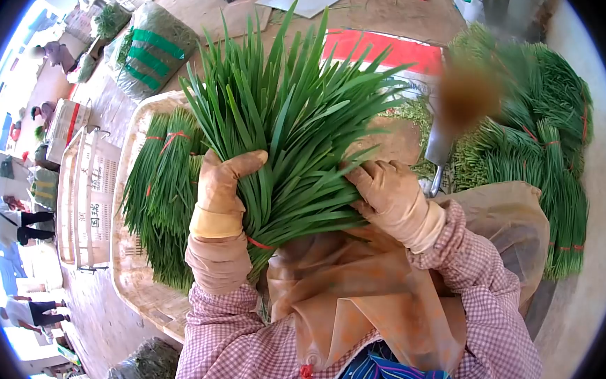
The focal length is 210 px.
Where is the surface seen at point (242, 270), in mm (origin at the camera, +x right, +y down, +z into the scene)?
(-81, 107, 264)

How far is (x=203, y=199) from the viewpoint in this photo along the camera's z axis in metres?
0.22

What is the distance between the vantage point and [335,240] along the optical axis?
1.153 feet

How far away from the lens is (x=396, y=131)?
69.4cm

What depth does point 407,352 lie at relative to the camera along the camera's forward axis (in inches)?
5.49

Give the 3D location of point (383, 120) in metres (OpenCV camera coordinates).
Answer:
(0.287, -0.250, 0.704)

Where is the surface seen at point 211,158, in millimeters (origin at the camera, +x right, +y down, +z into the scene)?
(-106, -36, 231)

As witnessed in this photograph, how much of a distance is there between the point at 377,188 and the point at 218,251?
0.654ft

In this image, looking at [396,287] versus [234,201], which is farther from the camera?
[396,287]

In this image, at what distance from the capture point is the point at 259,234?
283 mm

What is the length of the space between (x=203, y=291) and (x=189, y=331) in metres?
0.07

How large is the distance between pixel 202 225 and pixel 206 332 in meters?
0.16

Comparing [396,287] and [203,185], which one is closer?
[203,185]

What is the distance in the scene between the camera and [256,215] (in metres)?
0.26

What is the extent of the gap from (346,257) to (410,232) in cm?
12.6

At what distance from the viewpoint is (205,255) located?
8.77 inches

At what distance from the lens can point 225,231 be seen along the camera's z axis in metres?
0.24

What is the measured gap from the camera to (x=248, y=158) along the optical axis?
220 mm

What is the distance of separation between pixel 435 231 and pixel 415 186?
63 millimetres

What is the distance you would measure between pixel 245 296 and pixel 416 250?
0.25m
